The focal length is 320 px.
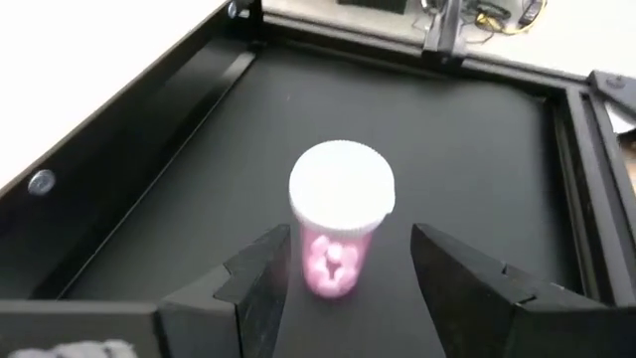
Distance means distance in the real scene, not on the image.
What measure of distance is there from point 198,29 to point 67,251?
0.390 ft

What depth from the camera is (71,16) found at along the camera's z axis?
0.170 meters

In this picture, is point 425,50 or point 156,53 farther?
point 425,50

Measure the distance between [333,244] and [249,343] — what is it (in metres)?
0.034

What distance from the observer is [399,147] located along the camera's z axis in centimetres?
17.4

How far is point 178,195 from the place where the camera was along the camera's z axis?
0.153 metres

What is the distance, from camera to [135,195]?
149 millimetres

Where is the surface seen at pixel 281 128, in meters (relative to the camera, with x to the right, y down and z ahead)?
(-0.021, -0.029, 0.182)

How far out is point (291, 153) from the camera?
17.1 cm

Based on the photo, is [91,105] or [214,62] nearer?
[91,105]

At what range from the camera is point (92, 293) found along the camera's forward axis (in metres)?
0.123

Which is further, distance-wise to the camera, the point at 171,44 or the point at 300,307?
the point at 171,44

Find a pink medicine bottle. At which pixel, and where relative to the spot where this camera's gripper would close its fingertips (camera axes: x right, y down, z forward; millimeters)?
(340, 231), offset (-5, -6, -28)

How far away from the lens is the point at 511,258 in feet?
0.445

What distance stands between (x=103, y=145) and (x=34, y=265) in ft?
0.157

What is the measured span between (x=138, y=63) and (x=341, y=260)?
0.127 meters

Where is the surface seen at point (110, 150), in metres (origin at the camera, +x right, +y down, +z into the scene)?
(-0.086, -0.012, 0.131)

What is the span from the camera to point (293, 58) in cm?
22.4
